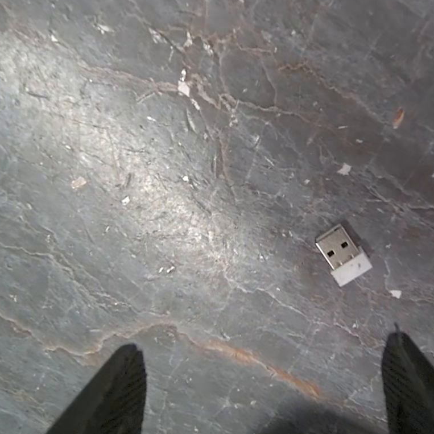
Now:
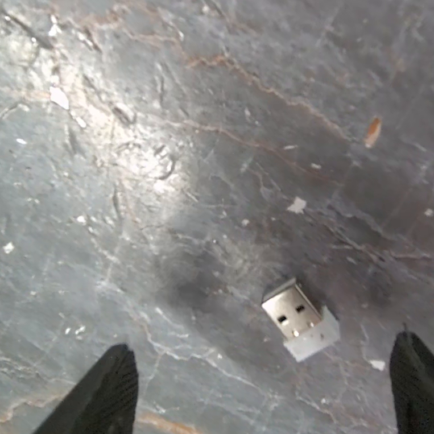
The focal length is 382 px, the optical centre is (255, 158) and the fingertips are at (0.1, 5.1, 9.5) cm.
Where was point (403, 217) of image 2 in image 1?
[417, 178]
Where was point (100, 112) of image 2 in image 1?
[212, 100]
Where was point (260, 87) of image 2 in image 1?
[325, 85]
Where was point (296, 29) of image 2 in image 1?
[351, 48]
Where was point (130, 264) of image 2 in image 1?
[218, 214]
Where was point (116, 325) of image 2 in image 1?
[201, 264]
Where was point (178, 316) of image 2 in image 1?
[250, 256]
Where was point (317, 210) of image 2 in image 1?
[358, 173]
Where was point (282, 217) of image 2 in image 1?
[334, 178]
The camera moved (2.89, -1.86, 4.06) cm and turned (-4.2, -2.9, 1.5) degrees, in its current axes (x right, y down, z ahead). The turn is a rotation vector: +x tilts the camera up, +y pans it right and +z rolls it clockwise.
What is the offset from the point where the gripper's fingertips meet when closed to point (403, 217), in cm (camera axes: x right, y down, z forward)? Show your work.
In image 1: (417, 178)
Lens distortion: small
Corrected for the turn = (417, 178) rotated by (4.2, 2.9, -1.5) degrees = (440, 146)
Shift in y = 146 − 217 = -71 px
Pixels from centre = 146 − 158 = -12 px
Depth = (focal length × move down − pixels from centre × move ahead) ÷ shift = (382 × (-1.86) − (-12) × 4.06) ÷ (-71) = (-710.52 − (-48.72)) ÷ (-71) = -661.8 ÷ (-71) = 9.3 cm
Right of the camera = (x − centre x) × depth ÷ focal length = (403 − 255) × 9.3 ÷ 382 = 3.6 cm
Down from the camera = (y − centre y) × depth ÷ focal length = (217 − 158) × 9.3 ÷ 382 = 1.4 cm
Offset = (right, down, depth) − fingertips = (3.6, 1.4, 9.3) − (0.1, 5.1, 9.5) = (3.5, -3.7, -0.2) cm
Is that point where the fingertips would close? no
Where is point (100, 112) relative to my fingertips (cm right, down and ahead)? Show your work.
In image 1: (212, 100)
Lens distortion: small
Corrected for the turn = (212, 100) rotated by (4.2, 2.9, -1.5) degrees = (229, 72)
Shift in x = 229 − 100 = 129 px
Pixels from centre = 229 − 255 = -26 px
Depth = (focal length × move right − pixels from centre × move ahead) ÷ shift = (382 × 2.89 − (-26) × 4.06) ÷ 129 = (1103.98 − (-105.56)) ÷ 129 = 1209.54 ÷ 129 = 9.4 cm
Right of the camera = (x − centre x) × depth ÷ focal length = (100 − 255) × 9.4 ÷ 382 = -3.8 cm
Down from the camera = (y − centre y) × depth ÷ focal length = (112 − 158) × 9.4 ÷ 382 = -1.1 cm
Offset = (right, down, depth) − fingertips = (-3.8, -1.1, 9.4) − (0.1, 5.1, 9.5) = (-3.9, -6.2, -0.1) cm
Is that point where the fingertips would close? no
